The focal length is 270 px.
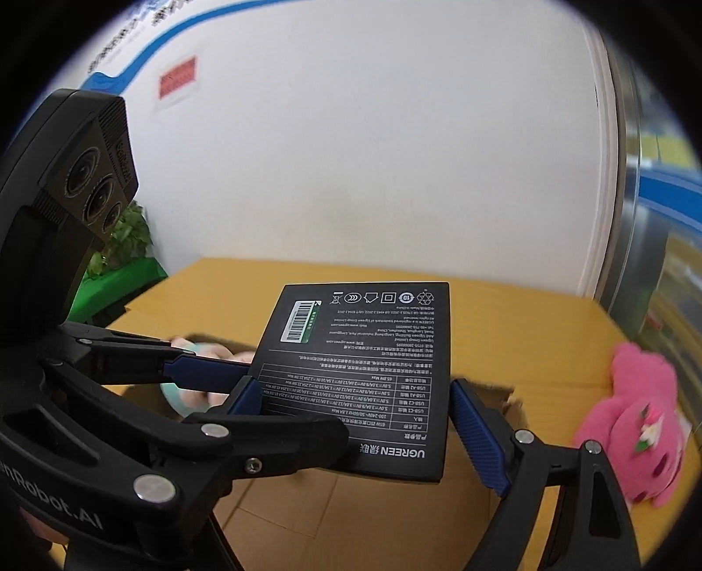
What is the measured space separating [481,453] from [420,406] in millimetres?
32

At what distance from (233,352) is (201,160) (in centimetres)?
77.7

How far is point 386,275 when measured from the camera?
722 millimetres

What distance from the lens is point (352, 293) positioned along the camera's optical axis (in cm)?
14.1

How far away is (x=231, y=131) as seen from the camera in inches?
26.04

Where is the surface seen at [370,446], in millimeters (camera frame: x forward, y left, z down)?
(92, -7, 54)

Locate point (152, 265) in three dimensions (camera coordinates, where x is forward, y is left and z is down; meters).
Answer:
(0.978, 0.918, -0.180)

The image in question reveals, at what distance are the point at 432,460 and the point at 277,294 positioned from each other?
59.0 centimetres

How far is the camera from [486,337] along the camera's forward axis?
18.29 inches

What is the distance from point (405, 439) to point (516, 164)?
27.95 inches

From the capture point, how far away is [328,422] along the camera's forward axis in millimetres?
83

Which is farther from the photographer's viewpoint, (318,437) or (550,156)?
(550,156)

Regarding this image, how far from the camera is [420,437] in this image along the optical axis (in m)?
0.090

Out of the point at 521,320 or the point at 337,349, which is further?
the point at 521,320

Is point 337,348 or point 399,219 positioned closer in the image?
point 337,348

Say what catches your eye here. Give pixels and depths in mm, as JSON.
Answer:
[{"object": "green plant", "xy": [127, 237], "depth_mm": 797}]

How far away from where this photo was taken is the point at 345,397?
10.6cm

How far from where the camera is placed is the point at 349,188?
674mm
